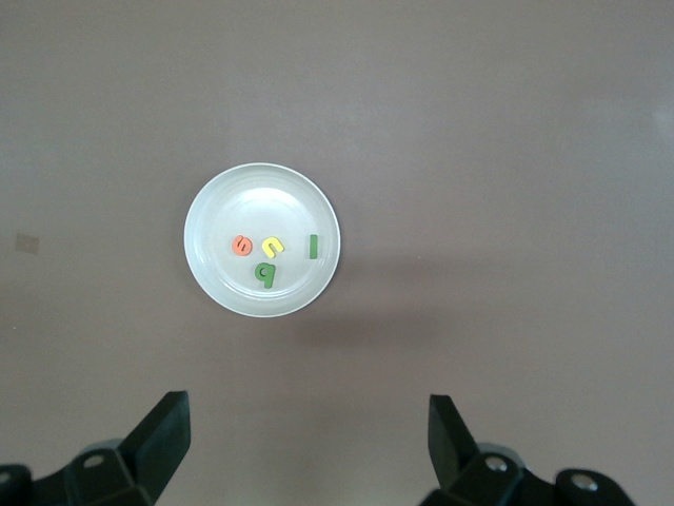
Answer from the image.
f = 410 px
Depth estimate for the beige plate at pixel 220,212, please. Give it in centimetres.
53.3 cm.

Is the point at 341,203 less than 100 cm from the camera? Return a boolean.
True

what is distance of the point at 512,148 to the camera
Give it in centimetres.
52.4 cm.

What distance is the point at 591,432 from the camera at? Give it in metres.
0.577 m.

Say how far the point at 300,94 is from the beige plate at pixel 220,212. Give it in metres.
0.183 m.

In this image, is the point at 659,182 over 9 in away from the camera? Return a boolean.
True

